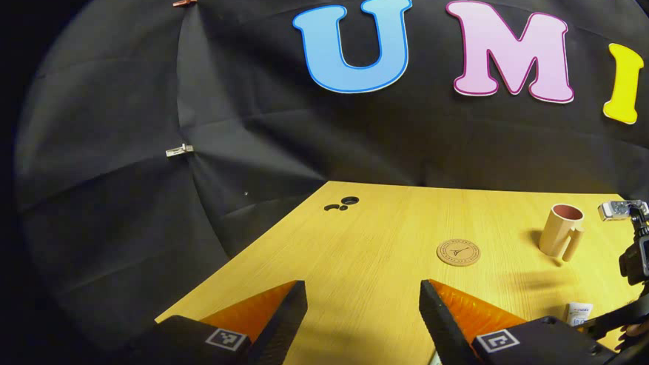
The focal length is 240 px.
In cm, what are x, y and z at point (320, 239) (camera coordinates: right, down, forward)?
(-1.1, 14.1, 50.5)

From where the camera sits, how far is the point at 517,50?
1.156 ft

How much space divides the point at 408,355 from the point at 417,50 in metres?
0.69

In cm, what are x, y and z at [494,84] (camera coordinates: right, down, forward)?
(41.3, -28.5, 43.1)

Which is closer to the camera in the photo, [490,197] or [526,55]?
[526,55]

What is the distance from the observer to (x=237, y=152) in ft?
2.43

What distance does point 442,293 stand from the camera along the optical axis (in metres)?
0.11

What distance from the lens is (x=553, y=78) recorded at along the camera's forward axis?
0.34 meters

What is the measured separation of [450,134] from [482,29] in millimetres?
346

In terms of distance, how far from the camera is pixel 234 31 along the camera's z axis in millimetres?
614

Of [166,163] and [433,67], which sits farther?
[166,163]

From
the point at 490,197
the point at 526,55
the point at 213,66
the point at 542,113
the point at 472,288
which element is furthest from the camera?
the point at 213,66

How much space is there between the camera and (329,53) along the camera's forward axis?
55.1 cm

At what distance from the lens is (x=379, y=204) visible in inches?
24.62

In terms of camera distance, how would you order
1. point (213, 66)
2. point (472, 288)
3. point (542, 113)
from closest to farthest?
point (472, 288) < point (542, 113) < point (213, 66)

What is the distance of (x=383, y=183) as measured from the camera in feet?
2.42

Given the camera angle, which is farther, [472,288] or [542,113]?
[542,113]

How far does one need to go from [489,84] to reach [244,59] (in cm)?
72.9

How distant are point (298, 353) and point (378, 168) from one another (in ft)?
1.96

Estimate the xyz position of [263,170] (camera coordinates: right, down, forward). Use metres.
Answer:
(-0.204, -0.044, 0.772)

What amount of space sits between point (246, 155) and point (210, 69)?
37.5 centimetres

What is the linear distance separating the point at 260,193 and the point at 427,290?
0.74m

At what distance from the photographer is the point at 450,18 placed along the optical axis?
392mm
